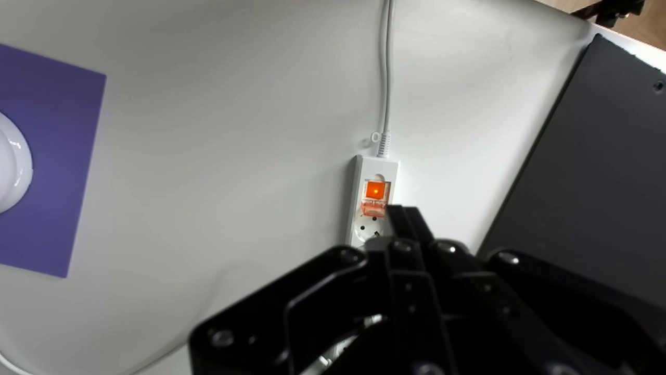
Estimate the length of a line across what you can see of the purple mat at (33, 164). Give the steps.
Real size: about 25.6 cm
Edges: (13, 266), (54, 59)
Size in pixels = sqrt((54 - 13)^2 + (266 - 59)^2) = 211 px
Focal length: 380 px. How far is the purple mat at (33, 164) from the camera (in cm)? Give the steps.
Distance = focal length * real size / size in pixels = 380 * 25.6 / 211 = 46.1 cm
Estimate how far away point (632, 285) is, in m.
0.55
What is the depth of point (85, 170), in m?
0.46
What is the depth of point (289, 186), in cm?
48.5
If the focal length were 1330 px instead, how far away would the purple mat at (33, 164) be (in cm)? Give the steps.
Distance = focal length * real size / size in pixels = 1330 * 25.6 / 211 = 161.4 cm
